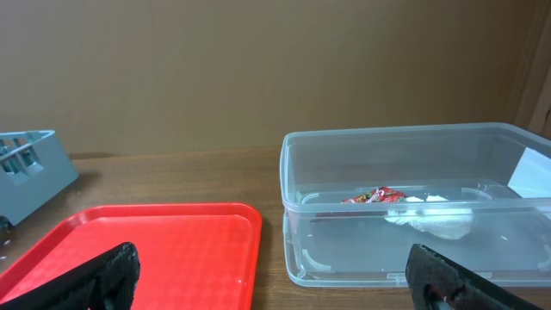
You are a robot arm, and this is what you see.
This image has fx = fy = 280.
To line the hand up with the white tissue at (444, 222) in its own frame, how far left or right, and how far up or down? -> Right 7.8 in; down 5.3 in.
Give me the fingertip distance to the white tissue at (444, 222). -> 12.0 in.
